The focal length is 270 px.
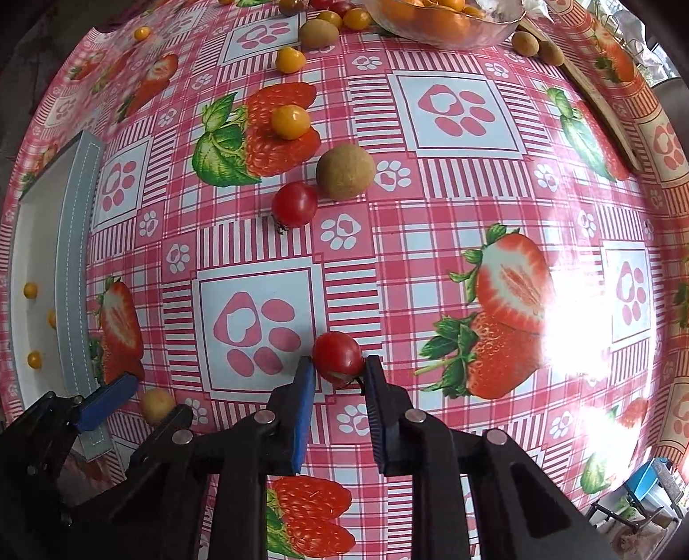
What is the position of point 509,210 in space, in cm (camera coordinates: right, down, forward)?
(9.0, -3.9, 12.6)

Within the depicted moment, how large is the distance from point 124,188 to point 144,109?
0.281 feet

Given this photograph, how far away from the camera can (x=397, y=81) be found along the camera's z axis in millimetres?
140

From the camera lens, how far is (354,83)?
142mm

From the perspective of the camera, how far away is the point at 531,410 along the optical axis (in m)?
0.115

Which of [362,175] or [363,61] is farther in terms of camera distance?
[363,61]

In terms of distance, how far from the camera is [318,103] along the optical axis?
0.143 meters

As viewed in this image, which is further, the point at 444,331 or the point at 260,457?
the point at 444,331

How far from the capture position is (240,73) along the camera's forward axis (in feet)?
0.503

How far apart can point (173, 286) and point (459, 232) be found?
0.164 meters

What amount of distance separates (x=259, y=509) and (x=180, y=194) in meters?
0.173

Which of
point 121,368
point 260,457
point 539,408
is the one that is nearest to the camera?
point 260,457

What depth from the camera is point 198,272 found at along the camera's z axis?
141 mm

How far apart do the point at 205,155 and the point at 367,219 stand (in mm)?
114

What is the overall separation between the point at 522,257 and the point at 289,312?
0.126m

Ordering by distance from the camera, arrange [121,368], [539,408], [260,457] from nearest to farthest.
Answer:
1. [260,457]
2. [539,408]
3. [121,368]

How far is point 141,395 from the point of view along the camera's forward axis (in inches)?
5.50

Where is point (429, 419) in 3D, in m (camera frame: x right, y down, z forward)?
(0.027, 0.043, 0.074)

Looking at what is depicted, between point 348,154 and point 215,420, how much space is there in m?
0.160

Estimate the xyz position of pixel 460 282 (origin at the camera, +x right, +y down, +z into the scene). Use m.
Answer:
(0.057, 0.001, 0.127)

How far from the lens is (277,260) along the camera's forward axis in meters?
0.137

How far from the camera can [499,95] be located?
0.435ft
